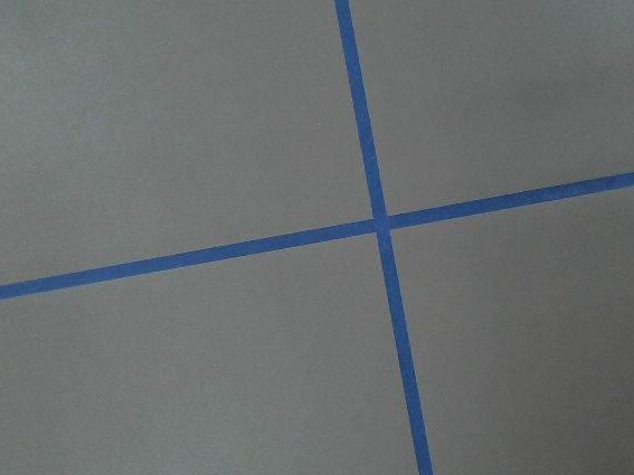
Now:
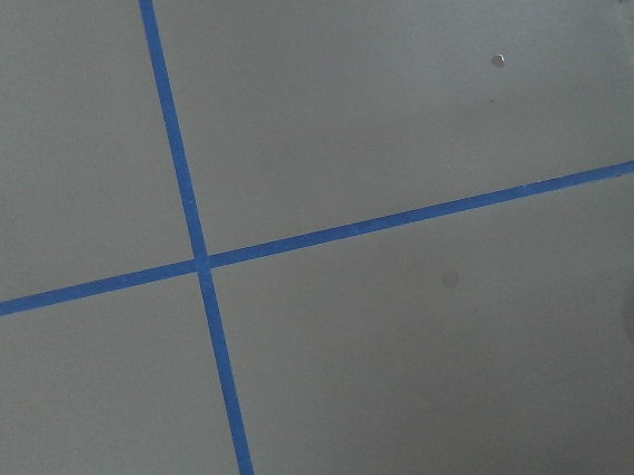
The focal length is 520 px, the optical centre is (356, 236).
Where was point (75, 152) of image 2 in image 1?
[258, 103]
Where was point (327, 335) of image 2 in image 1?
[511, 309]
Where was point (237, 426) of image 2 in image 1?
[412, 396]
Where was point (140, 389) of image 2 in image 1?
[316, 349]
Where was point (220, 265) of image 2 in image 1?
[401, 226]
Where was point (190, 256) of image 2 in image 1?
[369, 215]
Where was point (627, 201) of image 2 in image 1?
out of view
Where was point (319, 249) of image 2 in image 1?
[507, 215]
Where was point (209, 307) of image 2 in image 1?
[387, 271]
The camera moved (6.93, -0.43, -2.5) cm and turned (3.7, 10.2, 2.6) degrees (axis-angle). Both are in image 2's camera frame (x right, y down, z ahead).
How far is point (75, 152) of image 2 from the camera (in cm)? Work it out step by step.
In image 1: (258, 103)
Lens distortion: small
With the camera's turn undone = (258, 103) rotated by (-3.7, -10.2, -2.6) degrees = (154, 139)
Disparity in x = 154 - 75 = 79 px
Pixels from centre = 154 - 356 = -202 px
Depth = (focal length * move right - pixels from centre * move ahead) / disparity = (520 * 6.93 - (-202) * (-2.5)) / 79 = (3603.6 - 505) / 79 = 3098.6 / 79 = 39.2 cm
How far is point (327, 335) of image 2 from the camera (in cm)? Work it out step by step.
In image 1: (511, 309)
Lens distortion: small
With the camera's turn undone = (511, 309) rotated by (-3.7, -10.2, -2.6) degrees = (419, 335)
Disparity in x = 419 - 327 = 92 px
Pixels from centre = 419 - 356 = 63 px
Depth = (focal length * move right - pixels from centre * move ahead) / disparity = (520 * 6.93 - 63 * (-2.5)) / 92 = (3603.6 - (-157.5)) / 92 = 3761.1 / 92 = 40.9 cm
